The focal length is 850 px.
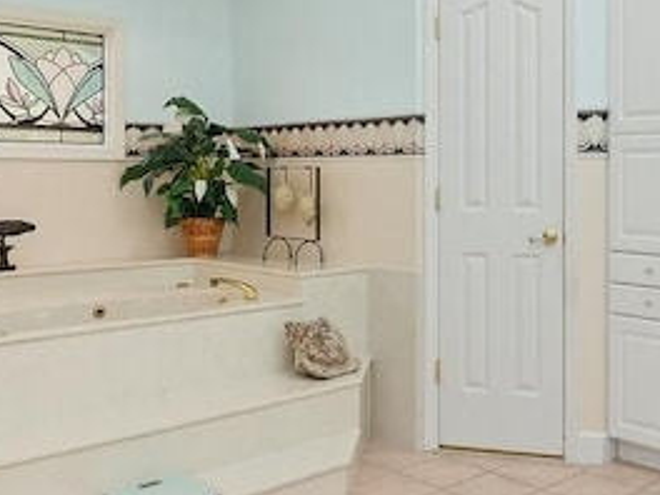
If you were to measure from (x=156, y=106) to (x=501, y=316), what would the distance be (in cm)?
236

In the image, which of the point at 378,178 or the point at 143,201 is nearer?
the point at 378,178

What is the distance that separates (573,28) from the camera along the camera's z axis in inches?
136

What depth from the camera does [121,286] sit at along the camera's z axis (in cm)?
458

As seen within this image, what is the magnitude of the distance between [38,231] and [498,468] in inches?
102

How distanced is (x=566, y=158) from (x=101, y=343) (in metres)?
1.98

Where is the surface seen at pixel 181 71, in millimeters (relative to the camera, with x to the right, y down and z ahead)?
(-834, -1023, 5010)

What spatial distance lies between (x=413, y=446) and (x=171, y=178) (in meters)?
2.04

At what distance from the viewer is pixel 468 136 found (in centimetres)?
377

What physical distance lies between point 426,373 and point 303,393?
0.64 m

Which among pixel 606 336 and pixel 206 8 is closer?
pixel 606 336

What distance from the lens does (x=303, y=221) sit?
4.51 metres

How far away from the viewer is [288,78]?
15.3ft

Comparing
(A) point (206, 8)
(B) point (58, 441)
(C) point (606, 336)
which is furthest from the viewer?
(A) point (206, 8)

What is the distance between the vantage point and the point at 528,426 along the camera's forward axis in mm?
3746

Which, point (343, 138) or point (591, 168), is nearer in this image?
point (591, 168)

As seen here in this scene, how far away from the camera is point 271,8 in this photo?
15.7 ft

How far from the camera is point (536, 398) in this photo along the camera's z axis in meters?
3.72

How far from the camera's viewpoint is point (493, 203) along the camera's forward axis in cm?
374

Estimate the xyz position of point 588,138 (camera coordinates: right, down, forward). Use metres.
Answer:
(1.11, -0.46, 3.51)

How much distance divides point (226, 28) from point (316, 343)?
7.43 feet

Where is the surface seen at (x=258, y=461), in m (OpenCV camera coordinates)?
(-0.25, 0.79, 3.40)

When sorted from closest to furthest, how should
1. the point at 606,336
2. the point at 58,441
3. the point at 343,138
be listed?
the point at 58,441
the point at 606,336
the point at 343,138
